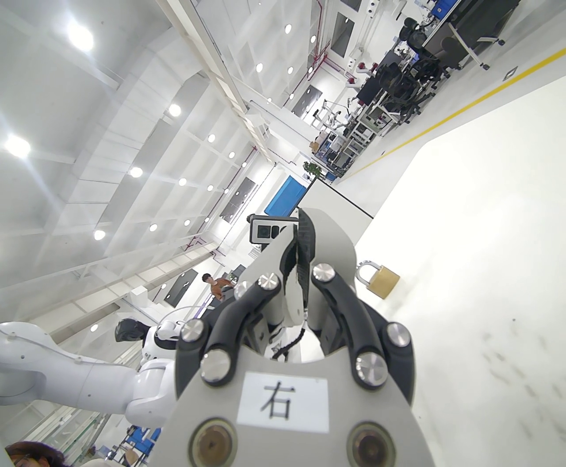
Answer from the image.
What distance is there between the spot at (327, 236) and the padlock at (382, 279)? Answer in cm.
29.5 cm
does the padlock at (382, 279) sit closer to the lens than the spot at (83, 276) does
Yep
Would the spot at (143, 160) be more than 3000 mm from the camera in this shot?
Yep
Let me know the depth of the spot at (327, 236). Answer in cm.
11.0 cm
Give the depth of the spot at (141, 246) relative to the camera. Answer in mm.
5693 mm
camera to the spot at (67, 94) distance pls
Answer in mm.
2717 mm
